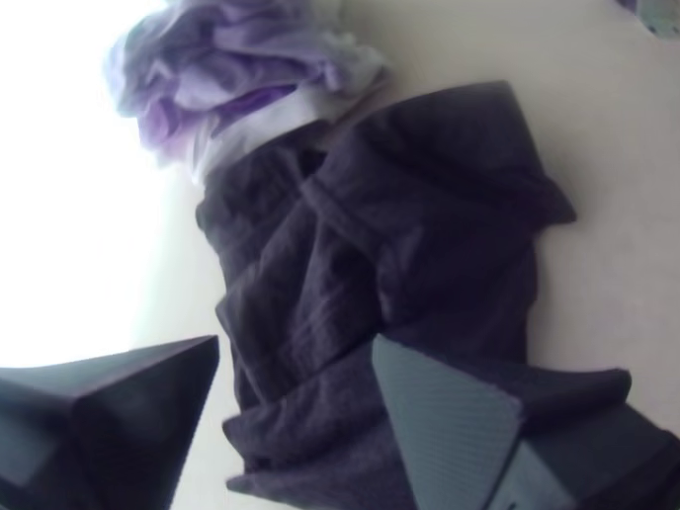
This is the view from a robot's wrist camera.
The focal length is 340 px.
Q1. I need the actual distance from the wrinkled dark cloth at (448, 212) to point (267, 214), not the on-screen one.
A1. ~14 centimeters

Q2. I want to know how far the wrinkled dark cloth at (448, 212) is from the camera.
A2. Roughly 17 centimeters from the viewpoint.

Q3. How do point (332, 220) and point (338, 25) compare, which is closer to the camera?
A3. That would be point (332, 220).

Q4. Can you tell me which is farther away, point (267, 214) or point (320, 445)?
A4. Point (267, 214) is deeper.

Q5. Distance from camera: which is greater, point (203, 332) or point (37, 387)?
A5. Point (203, 332) is further away.

